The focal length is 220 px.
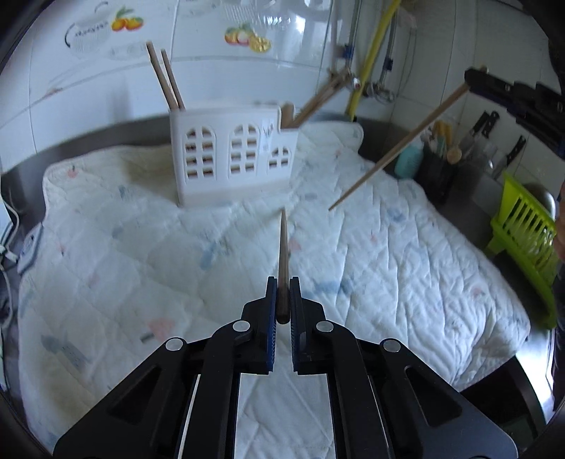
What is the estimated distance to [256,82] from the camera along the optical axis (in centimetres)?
38.0

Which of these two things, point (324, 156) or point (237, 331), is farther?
point (324, 156)

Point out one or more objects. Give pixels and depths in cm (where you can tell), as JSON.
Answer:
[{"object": "white holder", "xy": [232, 155], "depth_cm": 28.3}, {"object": "quilt", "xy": [388, 264], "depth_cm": 26.6}, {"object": "brown chopstick", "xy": [283, 247]}]

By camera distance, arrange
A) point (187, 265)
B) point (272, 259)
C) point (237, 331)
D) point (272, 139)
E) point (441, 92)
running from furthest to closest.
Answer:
point (441, 92)
point (272, 139)
point (272, 259)
point (187, 265)
point (237, 331)

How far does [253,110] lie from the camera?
0.827 ft

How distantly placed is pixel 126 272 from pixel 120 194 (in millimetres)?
190

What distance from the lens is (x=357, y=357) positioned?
59 millimetres

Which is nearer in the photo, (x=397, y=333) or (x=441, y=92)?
(x=397, y=333)

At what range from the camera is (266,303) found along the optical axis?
0.317 feet

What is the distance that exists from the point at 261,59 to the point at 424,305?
1.686ft

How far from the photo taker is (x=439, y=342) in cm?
17.7

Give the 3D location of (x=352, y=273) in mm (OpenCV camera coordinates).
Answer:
(82, 54, 249)

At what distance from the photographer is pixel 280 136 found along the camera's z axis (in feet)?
1.00

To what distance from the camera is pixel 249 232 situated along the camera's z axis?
279 mm

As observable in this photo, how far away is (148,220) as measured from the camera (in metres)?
0.27

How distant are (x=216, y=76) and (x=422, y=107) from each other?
1.928 ft

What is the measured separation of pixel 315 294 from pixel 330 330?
150mm

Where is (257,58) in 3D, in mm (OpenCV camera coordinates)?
(-54, -348, 343)
